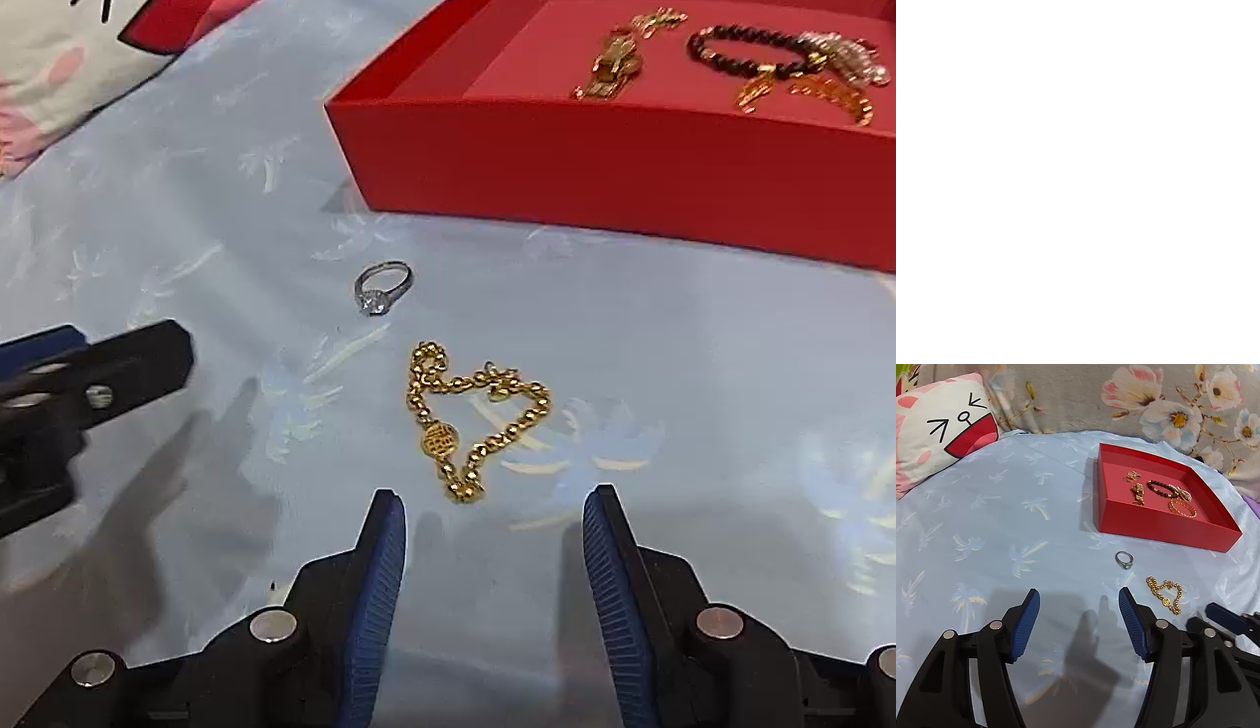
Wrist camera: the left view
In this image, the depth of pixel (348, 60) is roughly 36.0 cm.
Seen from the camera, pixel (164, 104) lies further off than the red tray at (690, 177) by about 25.9 cm.
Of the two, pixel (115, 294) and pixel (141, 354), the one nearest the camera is pixel (141, 354).
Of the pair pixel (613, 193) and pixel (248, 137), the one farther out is pixel (248, 137).
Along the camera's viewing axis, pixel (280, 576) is 14.6 cm out.
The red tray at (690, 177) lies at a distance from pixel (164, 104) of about 42.3 cm.
